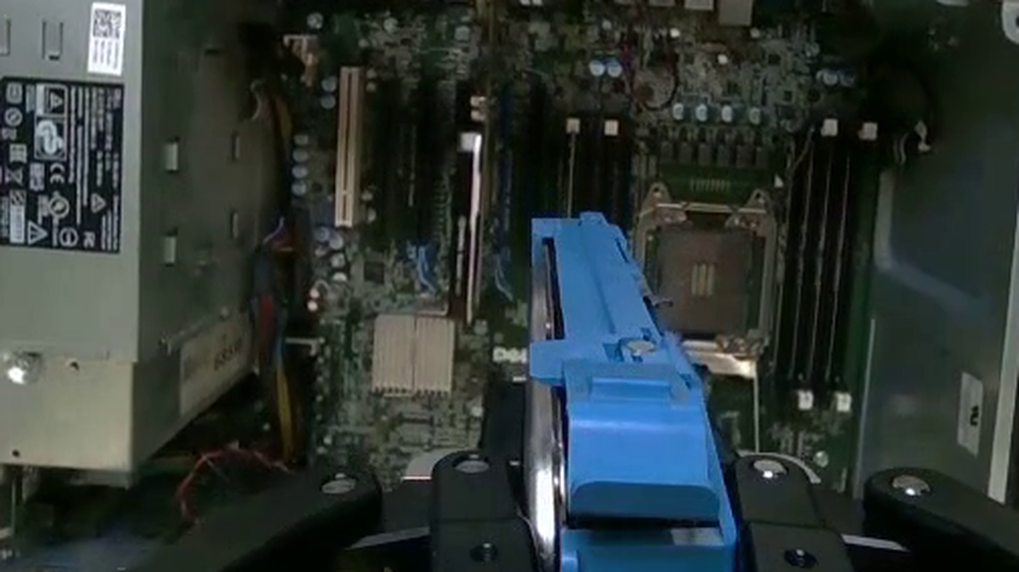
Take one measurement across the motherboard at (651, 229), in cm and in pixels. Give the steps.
Actual size ≈ 31.9 cm
Edge pixels: (293, 224), (867, 233)
Size in pixels = √((867 - 293)² + (233 - 224)²) = 574 px
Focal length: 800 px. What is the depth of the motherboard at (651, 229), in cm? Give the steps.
Depth = focal length · actual size / size in pixels = 800 · 31.9 / 574 = 44.5 cm
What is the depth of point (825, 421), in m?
0.455
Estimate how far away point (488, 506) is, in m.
0.105
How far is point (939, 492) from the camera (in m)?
0.112
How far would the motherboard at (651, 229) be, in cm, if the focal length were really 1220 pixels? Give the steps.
Depth = focal length · actual size / size in pixels = 1220 · 31.9 / 574 = 67.8 cm
